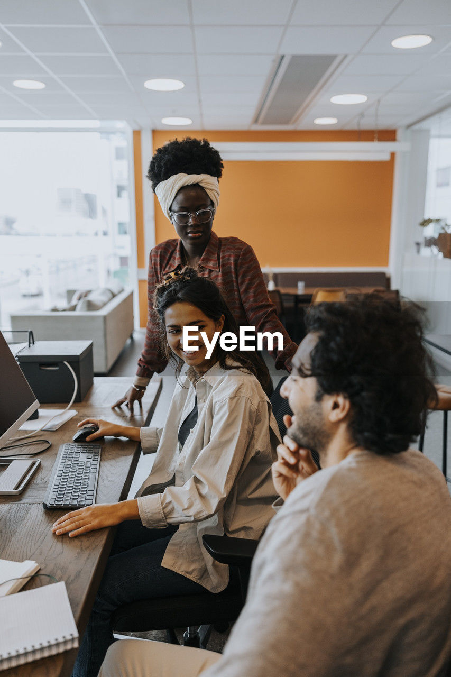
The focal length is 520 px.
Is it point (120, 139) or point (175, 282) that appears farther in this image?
point (120, 139)

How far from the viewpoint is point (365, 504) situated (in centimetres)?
67

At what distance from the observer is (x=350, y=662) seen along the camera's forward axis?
0.66 metres

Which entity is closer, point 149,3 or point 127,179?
point 149,3

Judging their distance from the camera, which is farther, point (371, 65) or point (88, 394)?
point (371, 65)

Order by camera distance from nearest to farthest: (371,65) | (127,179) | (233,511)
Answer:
(233,511) < (371,65) < (127,179)

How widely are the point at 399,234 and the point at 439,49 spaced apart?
344 centimetres

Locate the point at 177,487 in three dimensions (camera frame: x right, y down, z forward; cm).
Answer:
(-12, 38, 131)

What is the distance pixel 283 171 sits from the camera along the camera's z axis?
702 centimetres

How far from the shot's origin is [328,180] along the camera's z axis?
23.0 ft

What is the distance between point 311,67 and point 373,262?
3.59m

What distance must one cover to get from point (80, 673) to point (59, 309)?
4436 millimetres

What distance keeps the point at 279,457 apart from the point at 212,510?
25 centimetres

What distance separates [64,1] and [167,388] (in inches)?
122

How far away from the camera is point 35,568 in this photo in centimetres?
104

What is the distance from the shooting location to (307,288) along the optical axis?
271 inches

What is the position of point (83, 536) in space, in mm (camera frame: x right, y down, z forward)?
(-323, 450, 1177)

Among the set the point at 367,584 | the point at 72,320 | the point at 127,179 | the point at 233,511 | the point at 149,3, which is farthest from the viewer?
the point at 127,179

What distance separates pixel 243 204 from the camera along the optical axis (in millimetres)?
7027

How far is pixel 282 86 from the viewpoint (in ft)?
15.4

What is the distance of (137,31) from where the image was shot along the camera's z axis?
11.1 feet

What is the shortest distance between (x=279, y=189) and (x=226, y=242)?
5343 millimetres

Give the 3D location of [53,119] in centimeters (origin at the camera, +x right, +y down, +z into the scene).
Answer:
(-209, -266, 630)
